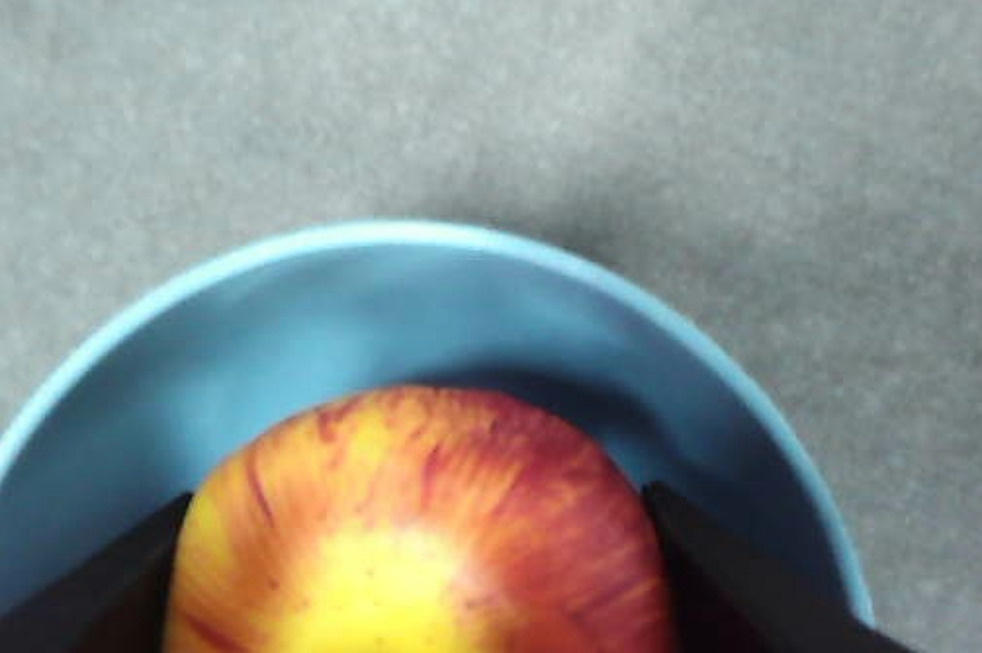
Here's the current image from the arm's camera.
Q1. Suppose the blue bowl seen at (290, 323) gets flicked horizontally so it crosses the whole picture before leaving. Does it go left or right?
A1. Right

Q2. If the image were flipped top to bottom before planning, on which side, right or left, would the blue bowl seen at (290, 323) appear?
A2. Left

